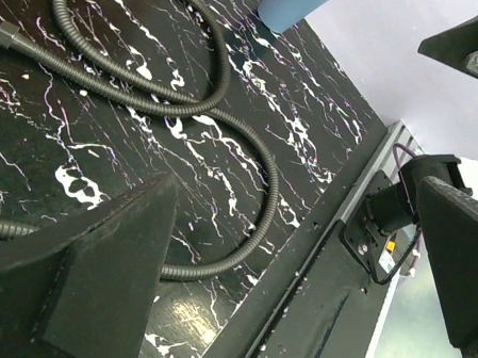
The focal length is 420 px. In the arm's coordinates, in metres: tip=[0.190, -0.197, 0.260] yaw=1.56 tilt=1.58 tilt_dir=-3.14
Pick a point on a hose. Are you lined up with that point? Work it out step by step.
Hose: pixel (9, 37)
Spot straight below the gripper: (55, 331)
Gap right in the picture: about -0.125 m
Gap up in the picture: about 0.208 m
Picture right, in the arm's axes = (cos(yaw), sin(yaw)) = (cos(1.56), sin(1.56)) = (0.011, 1.000)
Picture up, in the arm's axes = (-sin(yaw), cos(yaw)) = (-1.000, 0.011)
Move = gap right * picture right + gap up * picture up = -0.125 * (0.011, 1.000) + 0.208 * (-1.000, 0.011) = (-0.209, -0.123) m
Target = tip + move = (0.190, -0.197) + (-0.209, -0.123) = (-0.019, -0.320) m
Distance to move = sqrt((-0.209)^2 + (-0.123)^2) = 0.243 m
Lined up (within 0.02 m)? 0.243 >= 0.02, so no
